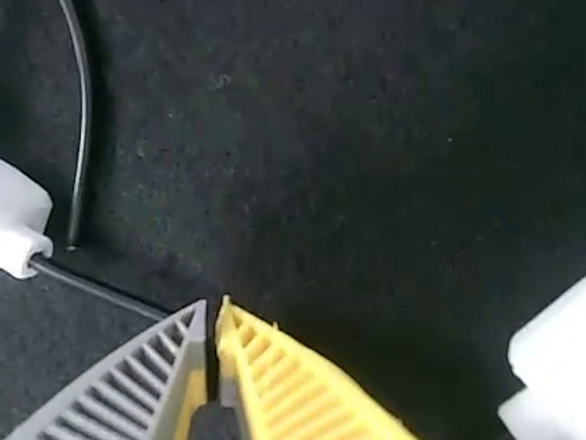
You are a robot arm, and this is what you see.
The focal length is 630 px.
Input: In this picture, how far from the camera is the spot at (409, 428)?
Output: 12.7 centimeters
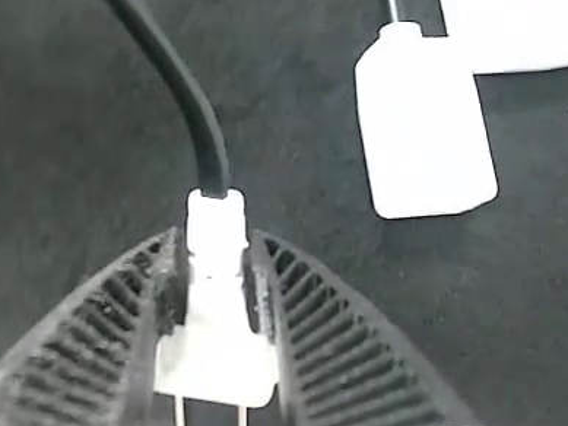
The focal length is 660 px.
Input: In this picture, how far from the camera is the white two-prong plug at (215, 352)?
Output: 12.0 centimeters
